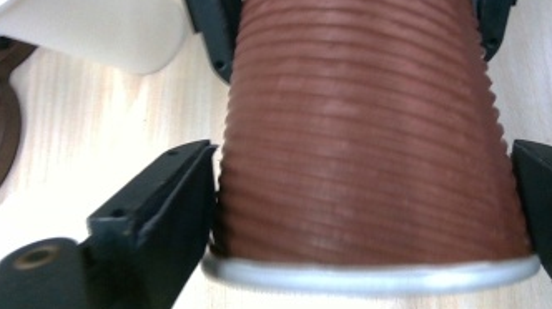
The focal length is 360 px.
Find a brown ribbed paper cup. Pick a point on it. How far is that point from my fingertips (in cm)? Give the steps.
Where the fingertips would meet: pixel (365, 152), depth: about 11.2 cm
Brown ribbed paper cup: pixel (369, 206), depth: about 6.4 cm
Ahead = object depth - fingertip depth = 6.4 - 11.2 = -4.8 cm
Right of the fingertips: about -0.4 cm
Down from the fingertips: about 0.7 cm
Distance = sqrt(ahead^2 + right^2 + down^2) = sqrt((-4.8)^2 + (-0.4)^2 + 0.7^2) = 4.9 cm
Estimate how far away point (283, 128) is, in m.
0.070
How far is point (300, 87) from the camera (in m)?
0.071
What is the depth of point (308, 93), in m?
0.069
